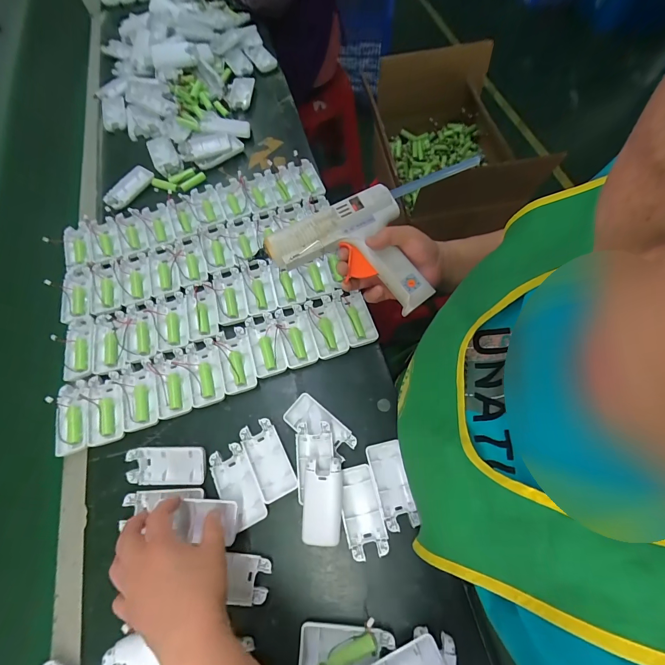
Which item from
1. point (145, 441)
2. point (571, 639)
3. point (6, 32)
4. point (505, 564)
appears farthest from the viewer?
point (6, 32)

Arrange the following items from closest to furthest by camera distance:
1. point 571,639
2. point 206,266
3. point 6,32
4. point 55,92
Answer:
point 571,639
point 206,266
point 55,92
point 6,32

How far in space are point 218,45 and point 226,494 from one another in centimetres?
102.2

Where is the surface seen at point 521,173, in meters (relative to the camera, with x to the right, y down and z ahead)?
(0.358, -0.301, 0.643)

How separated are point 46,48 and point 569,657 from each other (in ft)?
4.655

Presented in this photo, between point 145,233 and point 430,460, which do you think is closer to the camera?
point 430,460

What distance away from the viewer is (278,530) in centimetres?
40.6

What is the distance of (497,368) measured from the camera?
0.284m

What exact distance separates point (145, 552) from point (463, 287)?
0.390 metres

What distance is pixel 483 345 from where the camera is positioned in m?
0.300

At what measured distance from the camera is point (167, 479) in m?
0.424

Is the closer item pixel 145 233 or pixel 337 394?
pixel 337 394

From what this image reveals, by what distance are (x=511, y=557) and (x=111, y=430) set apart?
469 millimetres

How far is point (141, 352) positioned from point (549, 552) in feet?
1.682

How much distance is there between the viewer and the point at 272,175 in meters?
0.636

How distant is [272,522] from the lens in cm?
41.0

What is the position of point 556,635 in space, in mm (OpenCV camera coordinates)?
(121, 164, 184)

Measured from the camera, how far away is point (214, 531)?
345 millimetres

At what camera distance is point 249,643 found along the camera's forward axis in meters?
0.351

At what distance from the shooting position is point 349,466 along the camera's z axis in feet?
1.373

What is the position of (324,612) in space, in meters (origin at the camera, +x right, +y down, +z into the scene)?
(-0.009, 0.307, 0.370)

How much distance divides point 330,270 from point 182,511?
0.376 meters
